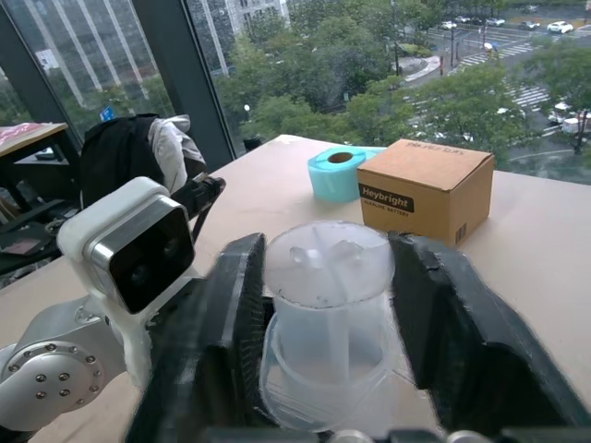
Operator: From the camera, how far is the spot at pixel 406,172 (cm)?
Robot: From where the picture was taken, the spot at pixel 406,172 is about 40.6 centimeters away.
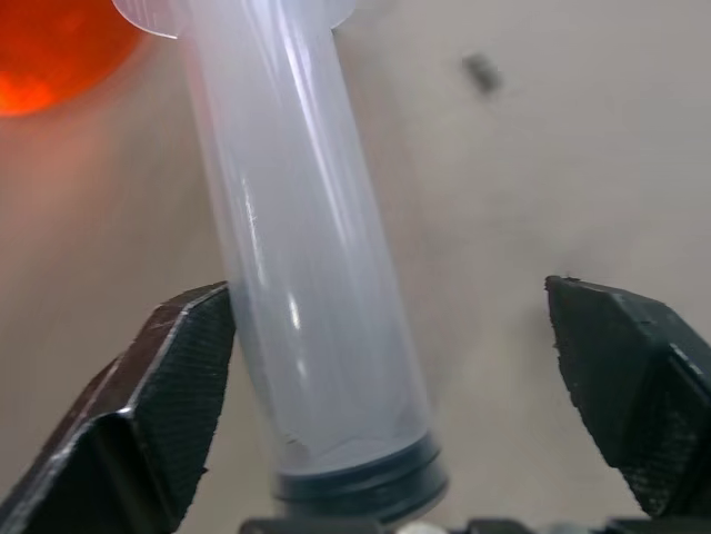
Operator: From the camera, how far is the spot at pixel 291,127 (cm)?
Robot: From where the picture was taken, the spot at pixel 291,127 is about 9.2 centimeters away.
